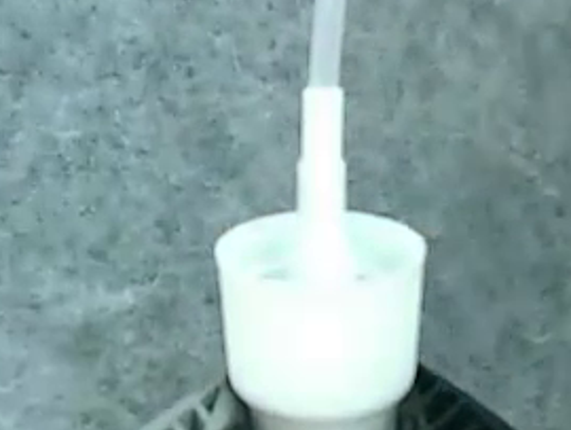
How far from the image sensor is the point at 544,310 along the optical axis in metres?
0.154

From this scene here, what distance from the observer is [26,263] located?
0.150 metres

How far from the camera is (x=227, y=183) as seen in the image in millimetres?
148

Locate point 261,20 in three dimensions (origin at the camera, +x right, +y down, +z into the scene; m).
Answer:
(-0.003, -0.028, 0.142)

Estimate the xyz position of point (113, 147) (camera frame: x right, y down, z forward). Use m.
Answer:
(-0.025, -0.010, 0.146)

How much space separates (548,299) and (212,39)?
6.7cm

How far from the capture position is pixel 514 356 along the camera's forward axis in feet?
0.510

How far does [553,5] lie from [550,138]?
2.0 cm

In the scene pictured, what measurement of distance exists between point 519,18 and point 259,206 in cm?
4.9

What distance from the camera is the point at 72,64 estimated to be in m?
0.144

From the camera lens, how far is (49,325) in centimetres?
15.2

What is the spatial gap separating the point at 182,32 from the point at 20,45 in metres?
0.023

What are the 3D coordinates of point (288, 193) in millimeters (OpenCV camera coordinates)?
(1, -3, 150)

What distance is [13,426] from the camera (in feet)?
0.509

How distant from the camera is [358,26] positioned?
0.144m

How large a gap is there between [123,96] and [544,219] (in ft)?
0.222

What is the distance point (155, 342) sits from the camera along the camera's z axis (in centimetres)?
15.3
